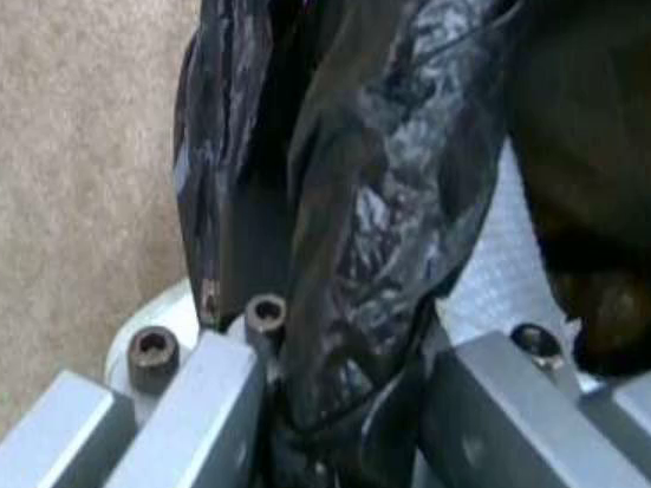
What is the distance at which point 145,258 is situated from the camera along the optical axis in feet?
1.53

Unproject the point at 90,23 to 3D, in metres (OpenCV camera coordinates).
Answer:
(-0.193, -0.136, 0.444)

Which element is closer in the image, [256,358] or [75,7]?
[256,358]

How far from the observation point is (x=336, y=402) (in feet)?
0.31

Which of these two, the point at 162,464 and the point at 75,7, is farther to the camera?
the point at 75,7

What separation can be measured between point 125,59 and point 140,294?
148 millimetres

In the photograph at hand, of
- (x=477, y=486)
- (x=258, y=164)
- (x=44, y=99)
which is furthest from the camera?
(x=44, y=99)

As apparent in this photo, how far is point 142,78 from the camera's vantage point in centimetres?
47.1

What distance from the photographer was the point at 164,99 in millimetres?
484

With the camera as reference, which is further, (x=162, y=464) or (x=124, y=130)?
(x=124, y=130)

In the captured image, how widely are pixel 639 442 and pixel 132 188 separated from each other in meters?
0.42

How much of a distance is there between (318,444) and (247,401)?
0.01m

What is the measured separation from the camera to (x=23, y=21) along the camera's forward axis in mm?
411

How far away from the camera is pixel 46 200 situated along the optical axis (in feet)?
1.37

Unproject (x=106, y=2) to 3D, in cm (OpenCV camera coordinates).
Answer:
(-18.3, -15.1, 45.4)

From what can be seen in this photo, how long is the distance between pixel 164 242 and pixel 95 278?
64 millimetres

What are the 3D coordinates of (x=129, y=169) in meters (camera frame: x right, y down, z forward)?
(-0.162, -0.046, 0.460)

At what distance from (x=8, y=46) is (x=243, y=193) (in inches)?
14.15

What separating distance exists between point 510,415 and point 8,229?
405 millimetres

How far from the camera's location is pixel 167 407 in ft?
0.29

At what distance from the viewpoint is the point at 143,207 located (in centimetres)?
46.7

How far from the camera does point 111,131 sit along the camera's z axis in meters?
0.45

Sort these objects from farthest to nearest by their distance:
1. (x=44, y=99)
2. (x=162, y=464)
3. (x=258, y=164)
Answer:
(x=44, y=99)
(x=258, y=164)
(x=162, y=464)
